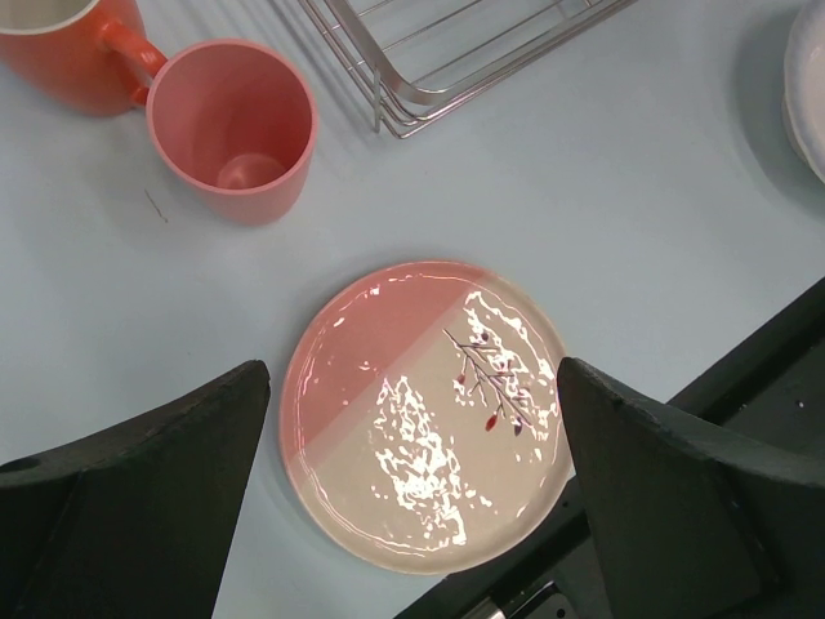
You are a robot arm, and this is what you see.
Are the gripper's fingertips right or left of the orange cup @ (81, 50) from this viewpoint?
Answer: right
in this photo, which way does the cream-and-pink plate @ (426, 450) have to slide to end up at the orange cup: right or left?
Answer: left
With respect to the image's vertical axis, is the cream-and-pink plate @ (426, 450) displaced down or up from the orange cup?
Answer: down
